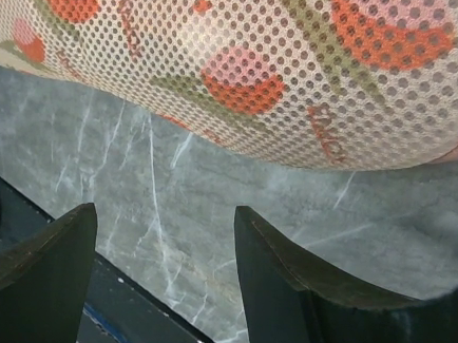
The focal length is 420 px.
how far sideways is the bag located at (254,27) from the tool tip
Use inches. About 1.1 inches to the right, I think.
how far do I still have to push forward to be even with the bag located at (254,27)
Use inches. Estimated 0.9 inches.
